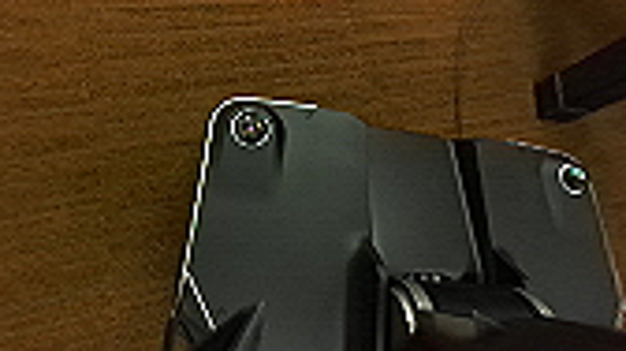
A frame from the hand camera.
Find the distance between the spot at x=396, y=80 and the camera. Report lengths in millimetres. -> 839 millimetres.
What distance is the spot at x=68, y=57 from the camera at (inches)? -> 27.2 inches.
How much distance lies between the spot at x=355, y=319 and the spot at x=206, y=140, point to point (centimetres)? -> 29.2 centimetres.
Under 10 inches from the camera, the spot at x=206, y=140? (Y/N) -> N.
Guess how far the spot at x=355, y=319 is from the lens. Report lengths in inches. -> 16.1 inches.
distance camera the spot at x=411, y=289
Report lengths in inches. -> 14.3 inches.
